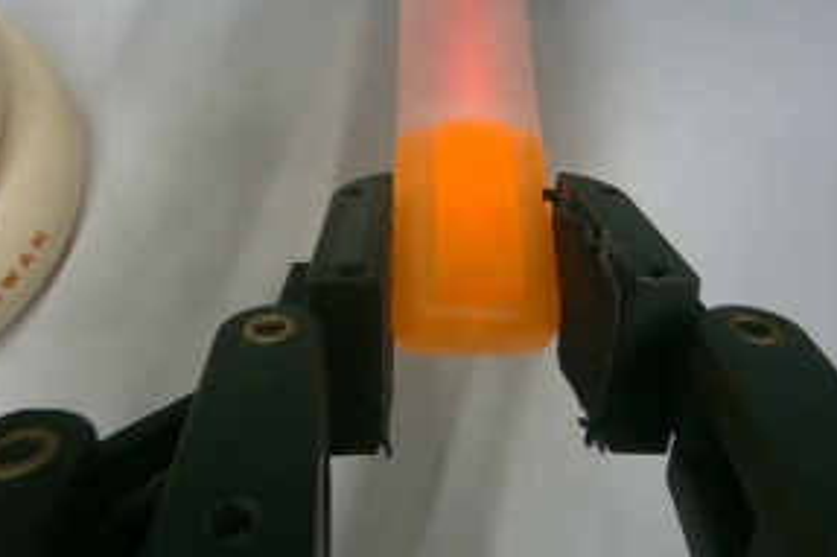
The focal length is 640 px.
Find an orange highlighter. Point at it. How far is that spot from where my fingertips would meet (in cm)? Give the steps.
Where the fingertips would meet: at (467, 249), depth ≈ 11.4 cm
Orange highlighter: at (476, 301), depth ≈ 8.1 cm
Forward = object depth - fingertip depth = 8.1 - 11.4 = -3.3 cm
Right of the fingertips ≈ -0.2 cm
Down from the fingertips ≈ 0.4 cm
Straight-line distance = sqrt(forward^2 + right^2 + down^2) = sqrt((-3.3)^2 + (-0.2)^2 + 0.4^2) = 3.3 cm
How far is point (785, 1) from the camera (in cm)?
18.3
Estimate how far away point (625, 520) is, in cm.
13.6
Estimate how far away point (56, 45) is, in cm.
17.9
